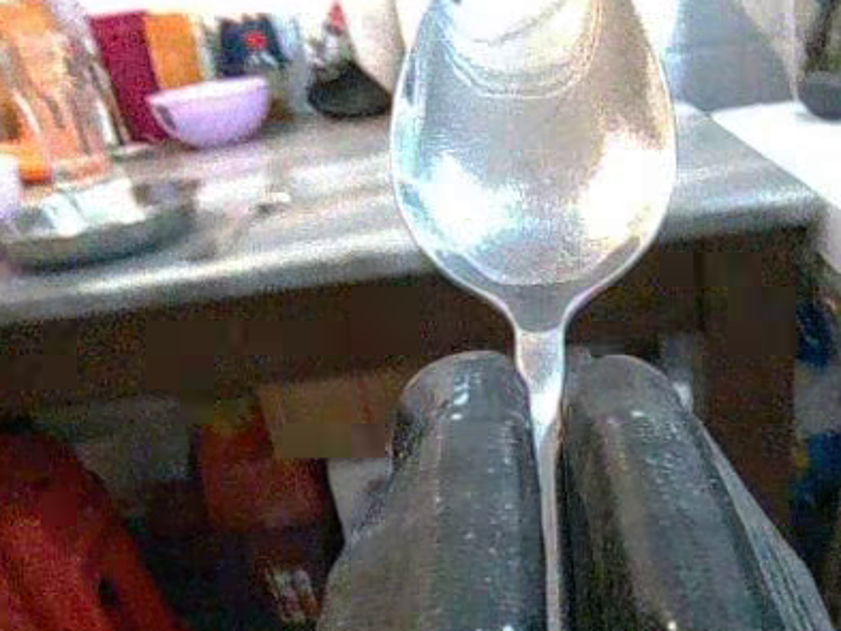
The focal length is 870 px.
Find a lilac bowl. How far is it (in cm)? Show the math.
Position in the image: (219, 112)
Edge pixels: (161, 124), (268, 102)
Apparent size = √((268 − 161)² + (124 − 102)²) = 109 px
Physical size ≈ 12.3 cm
Depth = focal length × physical size / apparent size = 870 × 12.3 / 109 = 98.2 cm
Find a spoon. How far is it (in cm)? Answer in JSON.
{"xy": [533, 112], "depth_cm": 11.6}
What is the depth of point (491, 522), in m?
0.065
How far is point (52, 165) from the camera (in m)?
0.852
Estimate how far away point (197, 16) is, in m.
1.096
